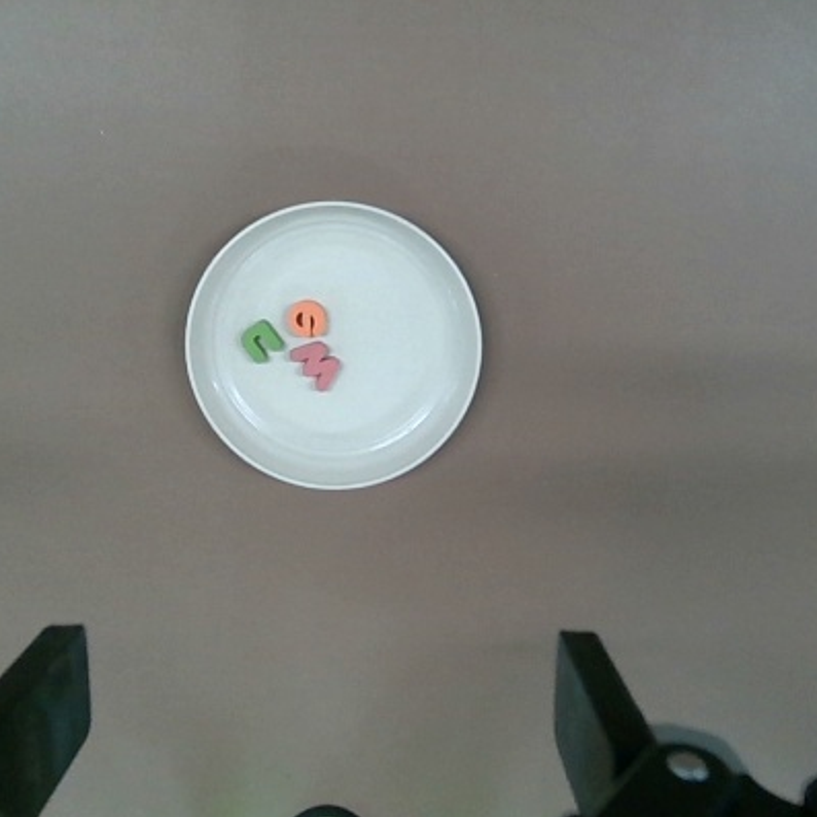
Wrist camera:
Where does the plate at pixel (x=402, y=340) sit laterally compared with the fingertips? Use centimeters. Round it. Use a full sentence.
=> The side-to-side move that centers the gripper on the plate is 3 cm right.
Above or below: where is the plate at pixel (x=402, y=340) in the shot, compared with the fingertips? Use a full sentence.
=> In the shot, the plate at pixel (x=402, y=340) is above the fingertips.
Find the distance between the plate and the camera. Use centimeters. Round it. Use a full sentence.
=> The distance from the camera to the plate is 56 cm.
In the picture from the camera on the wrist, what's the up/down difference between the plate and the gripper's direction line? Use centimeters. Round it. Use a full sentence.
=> In the eye-in-hand camera, the up/down gap between the gripper's aim and the plate is 3 cm up.
